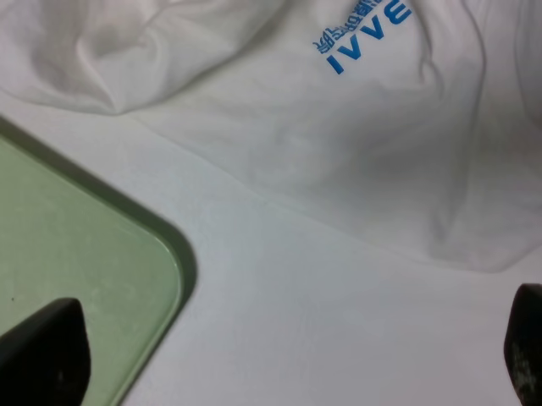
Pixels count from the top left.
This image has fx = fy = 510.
Q1. I'd like to know which is nearer the camera: point (3, 353) or point (115, 69). Tell me briefly.
A1. The closer one is point (3, 353).

Q2. Where along the depth axis is the shirt at (355, 151), counting from the camera (inches)? Tell me briefly.
A2. The camera is 11.4 in from the shirt at (355, 151).

Q3. Please report the distance between the lens and point (281, 191). Use inches. Tell me briefly.
A3. 11.6 in or so.

Q4. Point (323, 118) — depth (inches)? Tell me briefly.
A4. Close to 11.3 in.

Q5. How far does the camera sit from point (13, 224) (inches)? Tell me briefly.
A5. Roughly 11.9 in.

Q6. Range to point (450, 126) (inches)? Tell me briefly.
A6. Around 11.2 in.

Q7. Looking at this photo, what's the depth of point (33, 239) (inches)? Tell me briefly.
A7. About 11.9 in from the camera.

Q8. Between point (115, 69) and the shirt at (355, 151), how far is it (inches)? Tell me briefly.
A8. Best guess: 5.3 in.

